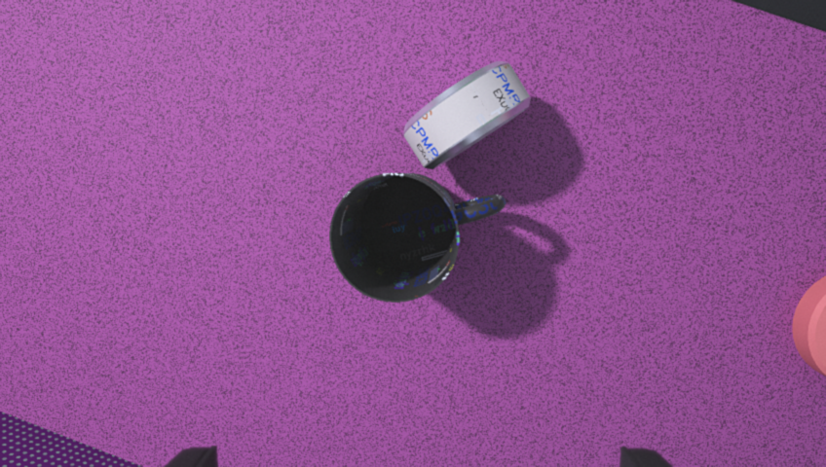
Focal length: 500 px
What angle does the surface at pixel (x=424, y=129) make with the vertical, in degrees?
48 degrees
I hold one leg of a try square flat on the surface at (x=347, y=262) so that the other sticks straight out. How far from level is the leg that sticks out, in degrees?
0 degrees
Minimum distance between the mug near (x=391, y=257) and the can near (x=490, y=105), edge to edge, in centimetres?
0.6 centimetres
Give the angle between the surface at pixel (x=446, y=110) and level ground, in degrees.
14 degrees
